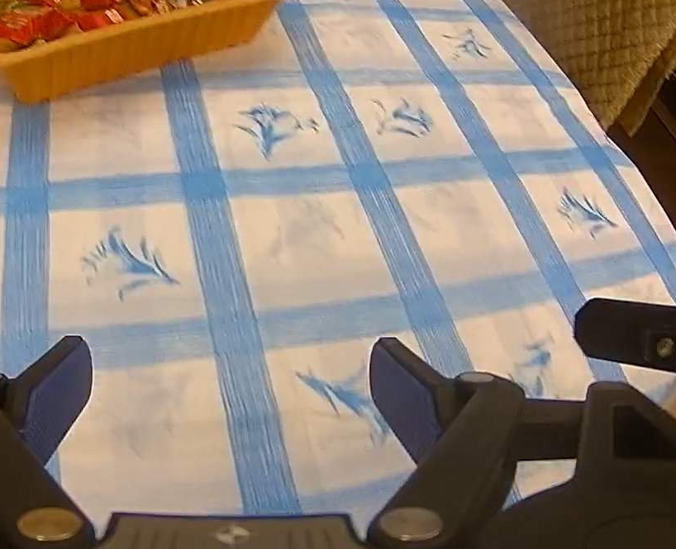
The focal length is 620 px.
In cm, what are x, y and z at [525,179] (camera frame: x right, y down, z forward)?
(15.5, -7.3, 48.5)

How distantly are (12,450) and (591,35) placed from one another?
3.728ft

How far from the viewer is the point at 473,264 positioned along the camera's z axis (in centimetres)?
41.9

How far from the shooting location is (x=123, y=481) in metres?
0.28

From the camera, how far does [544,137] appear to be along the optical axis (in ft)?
1.73

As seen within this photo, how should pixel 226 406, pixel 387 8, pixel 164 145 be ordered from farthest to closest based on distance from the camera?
pixel 387 8, pixel 164 145, pixel 226 406

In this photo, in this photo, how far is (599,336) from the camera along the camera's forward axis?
7.47 inches

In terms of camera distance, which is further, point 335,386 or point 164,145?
point 164,145

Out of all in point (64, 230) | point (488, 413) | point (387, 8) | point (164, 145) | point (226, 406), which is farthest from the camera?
point (387, 8)

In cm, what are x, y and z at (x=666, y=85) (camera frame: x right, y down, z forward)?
(131.4, -67.7, 208.7)

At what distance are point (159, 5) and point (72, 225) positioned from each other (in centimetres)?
23.7

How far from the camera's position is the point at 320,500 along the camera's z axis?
0.994ft

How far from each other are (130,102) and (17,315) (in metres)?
0.20

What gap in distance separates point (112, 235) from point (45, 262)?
0.152 ft

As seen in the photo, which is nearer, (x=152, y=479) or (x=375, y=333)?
(x=152, y=479)

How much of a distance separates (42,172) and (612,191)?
463mm

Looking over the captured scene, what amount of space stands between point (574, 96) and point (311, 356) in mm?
415

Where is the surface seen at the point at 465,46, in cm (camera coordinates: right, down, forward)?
(13.6, -22.6, 58.9)

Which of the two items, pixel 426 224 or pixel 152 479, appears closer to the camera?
pixel 152 479

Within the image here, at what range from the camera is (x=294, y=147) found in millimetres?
444

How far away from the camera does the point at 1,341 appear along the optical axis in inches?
11.95

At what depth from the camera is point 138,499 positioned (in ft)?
0.92

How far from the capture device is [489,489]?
0.07 meters
